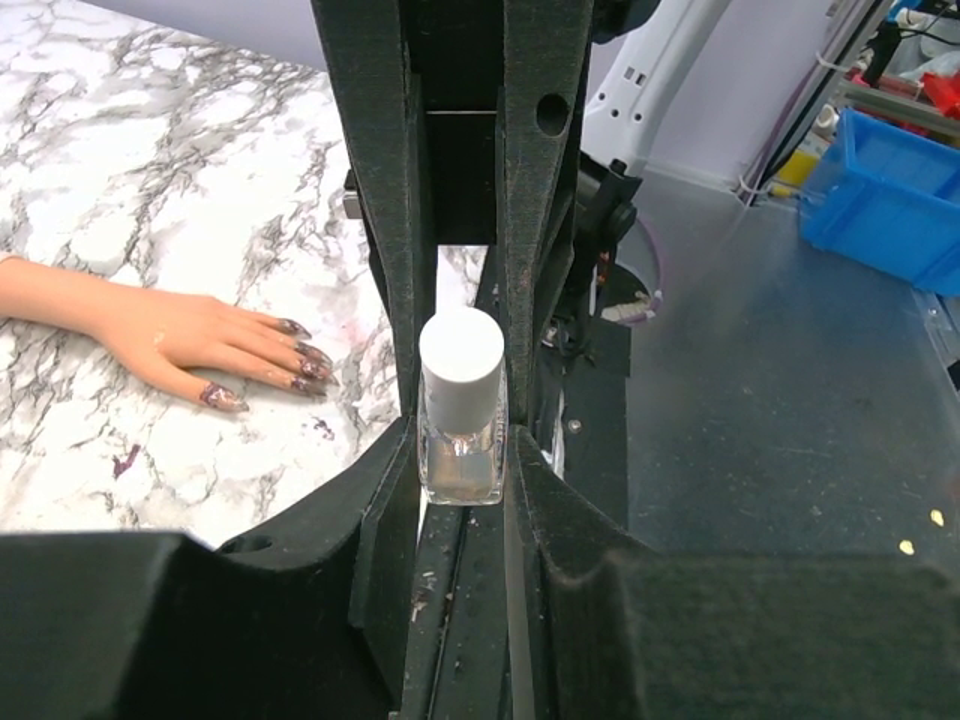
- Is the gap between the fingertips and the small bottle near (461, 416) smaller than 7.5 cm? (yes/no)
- yes
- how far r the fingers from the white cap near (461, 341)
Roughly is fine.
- Looks like 2 in.
